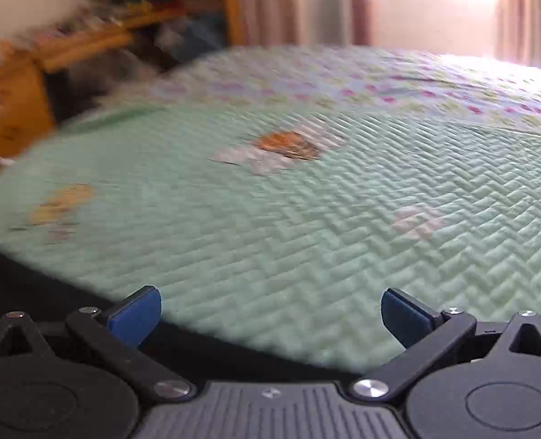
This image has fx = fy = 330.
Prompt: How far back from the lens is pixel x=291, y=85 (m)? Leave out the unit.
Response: 0.701

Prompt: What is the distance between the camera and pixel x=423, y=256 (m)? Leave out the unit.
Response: 0.250

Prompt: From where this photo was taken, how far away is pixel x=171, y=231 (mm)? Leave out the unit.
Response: 314

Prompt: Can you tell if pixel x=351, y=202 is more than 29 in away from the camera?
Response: No

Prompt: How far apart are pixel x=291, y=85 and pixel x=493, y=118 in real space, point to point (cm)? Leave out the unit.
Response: 42.6

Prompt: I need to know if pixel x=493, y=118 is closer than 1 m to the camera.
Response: Yes

